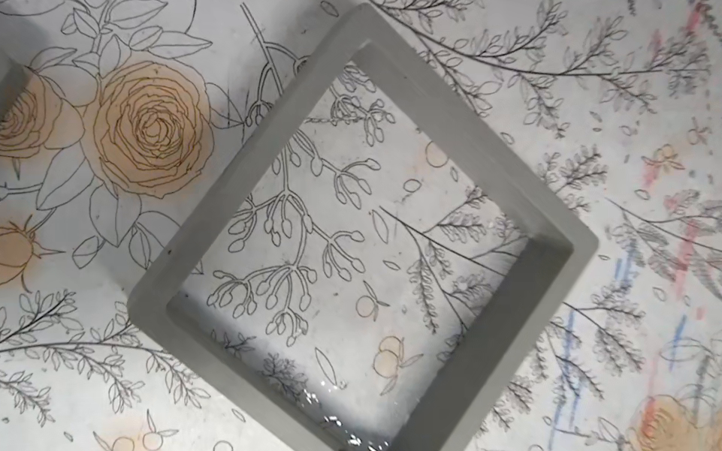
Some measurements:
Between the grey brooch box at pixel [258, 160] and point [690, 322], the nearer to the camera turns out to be the grey brooch box at pixel [258, 160].
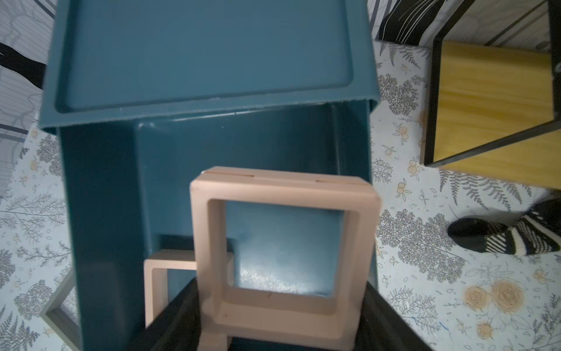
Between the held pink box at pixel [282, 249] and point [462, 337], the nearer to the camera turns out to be the held pink box at pixel [282, 249].
